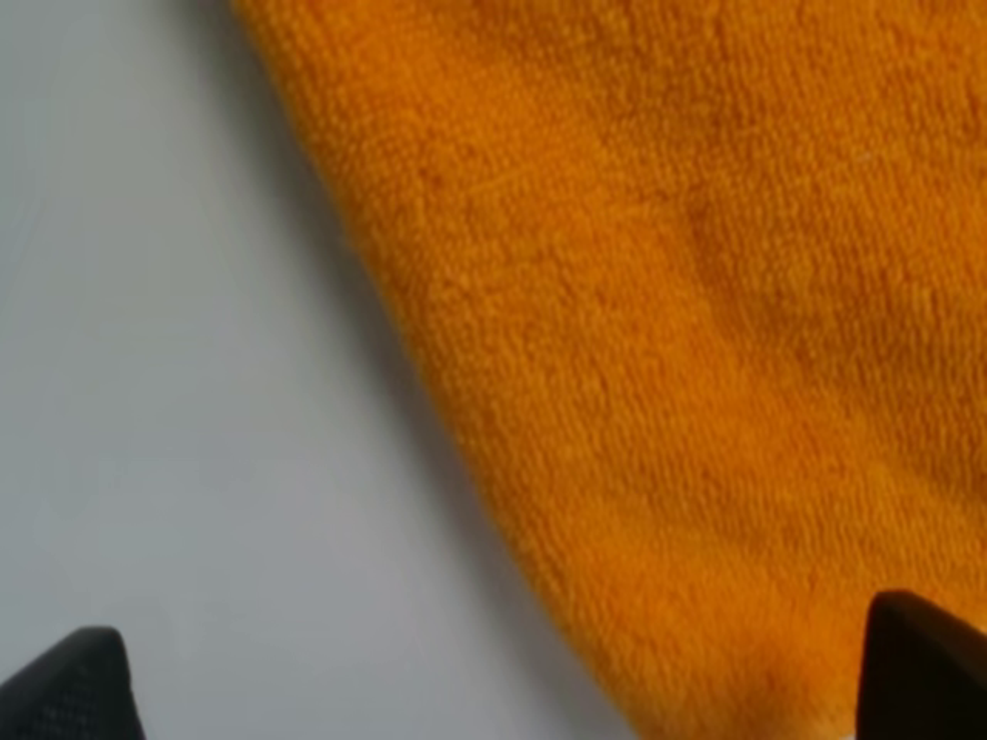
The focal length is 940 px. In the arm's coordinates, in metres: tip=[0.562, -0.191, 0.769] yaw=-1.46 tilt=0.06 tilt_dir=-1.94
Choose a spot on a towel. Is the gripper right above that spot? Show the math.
Towel: at (711, 369)
Going straight down, the gripper lands at: (510, 573)
Error right in the image ≈ 0.027 m
Error up in the image ≈ 0.026 m
Image right, in the arm's axes = (cos(yaw), sin(yaw)) = (cos(-1.46), sin(-1.46)) = (0.111, -0.994)
Image up, in the arm's axes = (-sin(yaw), cos(yaw)) = (0.994, 0.111)
Move = error right × image right + error up × image up = 0.027 × (0.111, -0.994) + 0.026 × (0.994, 0.111) = (0.029, -0.024) m
Target = tip + move = (0.562, -0.191) + (0.029, -0.024) = (0.591, -0.215) m
Length of the move = √(0.029² + (-0.024)²) = 0.038 m
Lined up (within 0.02 m)? 0.038 ≥ 0.02, so no
